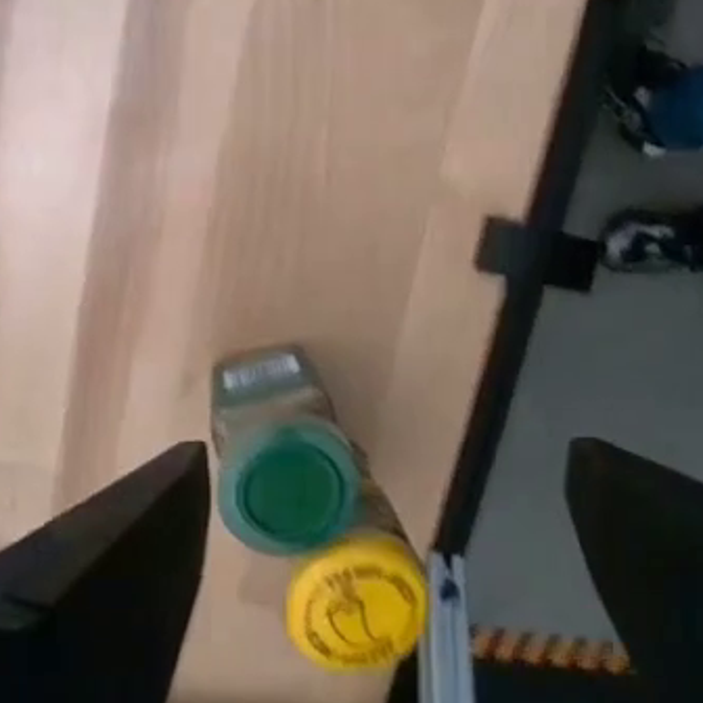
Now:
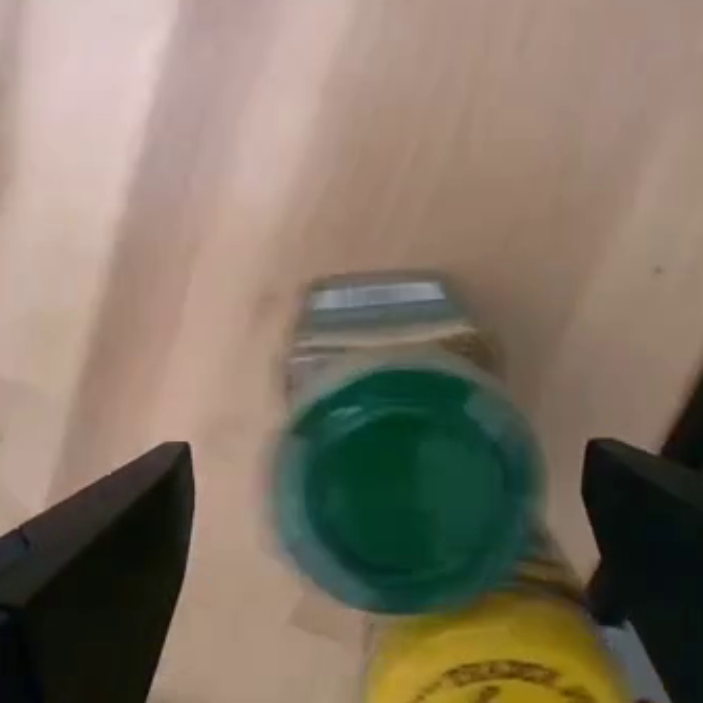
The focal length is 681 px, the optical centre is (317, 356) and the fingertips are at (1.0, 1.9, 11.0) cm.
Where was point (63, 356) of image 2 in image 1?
[47, 438]
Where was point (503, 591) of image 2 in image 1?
[348, 529]
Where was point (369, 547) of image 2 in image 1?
[279, 522]
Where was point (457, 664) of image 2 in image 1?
[328, 574]
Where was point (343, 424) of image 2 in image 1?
[255, 462]
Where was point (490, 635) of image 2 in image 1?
[344, 554]
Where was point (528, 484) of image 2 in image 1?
[356, 474]
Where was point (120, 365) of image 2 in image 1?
[89, 439]
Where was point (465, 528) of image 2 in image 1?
[324, 501]
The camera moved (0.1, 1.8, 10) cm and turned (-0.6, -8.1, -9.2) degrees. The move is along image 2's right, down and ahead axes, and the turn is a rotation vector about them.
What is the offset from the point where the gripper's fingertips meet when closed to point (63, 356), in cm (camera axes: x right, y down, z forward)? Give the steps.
Match in image 1: (47, 438)
Lens distortion: small
With the camera's turn undone = (47, 438) rotated by (0.6, 8.1, 9.2) degrees = (145, 393)
Parallax in x = 145 − 63 = 82 px
Pixels from centre = 145 − 317 = -172 px
Depth = (focal length × move right − pixels from centre × move ahead) / parallax = (681 × 0.1 − (-172) × 10) / 82 = (68.1 − (-1720)) / 82 = 1788.1 / 82 = 21.8 cm
Right of the camera = (x − centre x) × depth / focal length = (63 − 317) × 21.8 / 681 = -8.1 cm
Down from the camera = (y − centre y) × depth / focal length = (356 − 356) × 21.8 / 681 = 0.0 cm
From the fingertips = (right, down, depth) − fingertips = (-8.1, 0.0, 21.8) − (1.0, 1.9, 11.0) = (-9.1, -1.9, 10.8) cm
Between the fingers? no
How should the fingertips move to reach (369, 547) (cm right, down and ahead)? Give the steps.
Match in image 1: (279, 522)
Lens distortion: small, but the parallax is too slight for a reliable depth
Estimated depth ≈ 11.1 cm
Right of the camera = (x − centre x) × depth / focal length = (369 − 317) × 11.1 / 681 = 0.8 cm
Down from the camera = (y − centre y) × depth / focal length = (547 − 356) × 11.1 / 681 = 3.1 cm
From the fingertips = (right, down, depth) − fingertips = (0.8, 3.1, 11.1) − (1.0, 1.9, 11.0) = (-0.2, 1.2, 0.1) cm
Between the fingers? maybe
